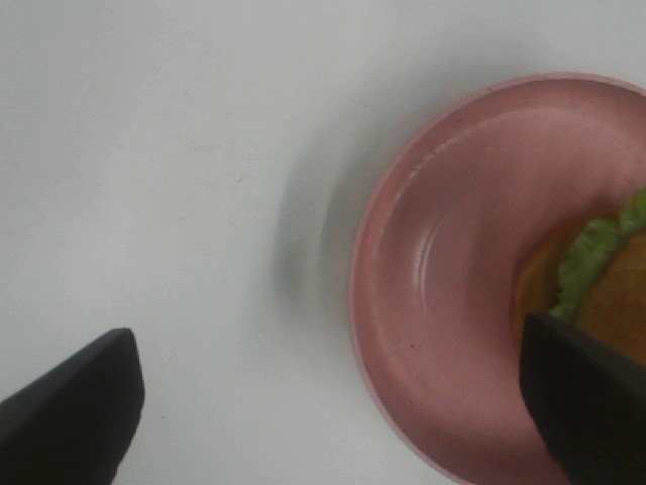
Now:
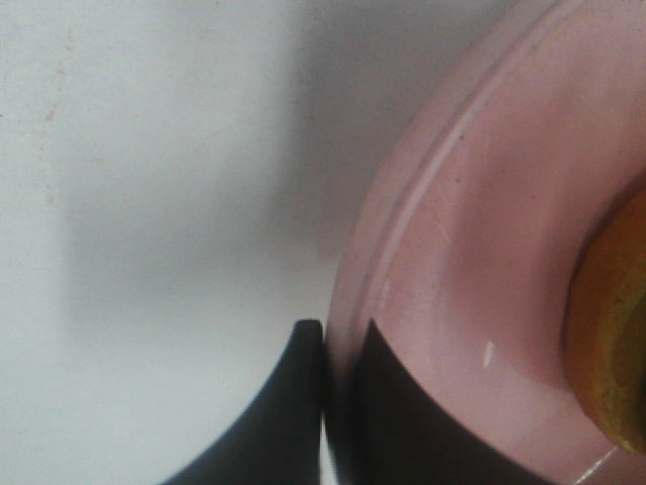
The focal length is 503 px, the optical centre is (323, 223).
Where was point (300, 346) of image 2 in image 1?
on the gripper
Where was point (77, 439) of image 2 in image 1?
[207, 390]
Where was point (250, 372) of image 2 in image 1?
[316, 360]
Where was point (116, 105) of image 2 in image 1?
[261, 187]
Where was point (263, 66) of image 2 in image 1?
[337, 171]
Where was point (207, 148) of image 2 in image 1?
[303, 212]
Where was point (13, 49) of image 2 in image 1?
[219, 158]
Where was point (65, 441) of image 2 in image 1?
[199, 390]
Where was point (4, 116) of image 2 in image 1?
[208, 189]
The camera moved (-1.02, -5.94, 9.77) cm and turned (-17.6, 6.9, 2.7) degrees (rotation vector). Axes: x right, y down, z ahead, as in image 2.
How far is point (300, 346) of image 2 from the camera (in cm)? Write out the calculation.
In image 1: it moves with the camera, so can't triangulate
Estimated depth ≈ 10.0 cm
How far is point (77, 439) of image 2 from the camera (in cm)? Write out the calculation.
In image 1: (207, 390)
Lens distortion: small
Without the rotation = (207, 390) rotated by (17.6, -6.9, -2.7) degrees = (153, 239)
Disparity in y = 239 − 439 = -200 px
Pixels from centre = 239 − 223 = 16 px
Depth = (focal length × move down − pixels from centre × move ahead) ÷ disparity = (503 × (-5.94) − 16 × 9.77) ÷ (-200) = (-2987.82 − 156.32) ÷ (-200) = -3144.14 ÷ (-200) = 15.7 cm
